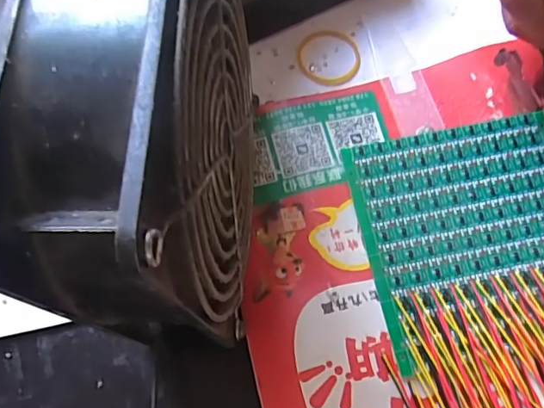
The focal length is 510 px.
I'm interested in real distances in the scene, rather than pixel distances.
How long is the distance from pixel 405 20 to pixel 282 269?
146 mm

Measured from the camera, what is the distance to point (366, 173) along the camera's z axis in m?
0.224

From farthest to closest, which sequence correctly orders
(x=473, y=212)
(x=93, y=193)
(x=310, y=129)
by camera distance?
1. (x=310, y=129)
2. (x=473, y=212)
3. (x=93, y=193)

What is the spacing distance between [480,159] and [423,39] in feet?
0.242

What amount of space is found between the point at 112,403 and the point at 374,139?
16.1cm

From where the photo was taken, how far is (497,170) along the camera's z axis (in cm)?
22.2

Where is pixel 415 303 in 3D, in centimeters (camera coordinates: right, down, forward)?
(5.8, 4.0, 20.2)

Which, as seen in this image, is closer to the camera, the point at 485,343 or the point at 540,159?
the point at 485,343

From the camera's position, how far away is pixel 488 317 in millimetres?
199

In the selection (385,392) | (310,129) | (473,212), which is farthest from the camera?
(310,129)

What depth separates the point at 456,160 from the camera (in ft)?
0.737

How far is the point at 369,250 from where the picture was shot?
0.695 ft

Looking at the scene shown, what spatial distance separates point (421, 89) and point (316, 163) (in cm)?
6.4

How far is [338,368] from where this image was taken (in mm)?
192

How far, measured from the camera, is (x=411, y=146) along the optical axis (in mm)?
227

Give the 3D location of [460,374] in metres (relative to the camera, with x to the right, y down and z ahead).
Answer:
(0.073, 0.066, 0.191)

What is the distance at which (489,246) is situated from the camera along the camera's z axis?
0.210 meters

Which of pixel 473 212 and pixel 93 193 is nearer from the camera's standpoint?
pixel 93 193

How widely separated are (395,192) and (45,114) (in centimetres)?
14.8

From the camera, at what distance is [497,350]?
0.192 m

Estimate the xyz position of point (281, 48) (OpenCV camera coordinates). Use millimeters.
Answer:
(5, -78, 262)

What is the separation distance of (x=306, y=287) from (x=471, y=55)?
0.136m

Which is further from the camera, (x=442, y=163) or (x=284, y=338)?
(x=442, y=163)
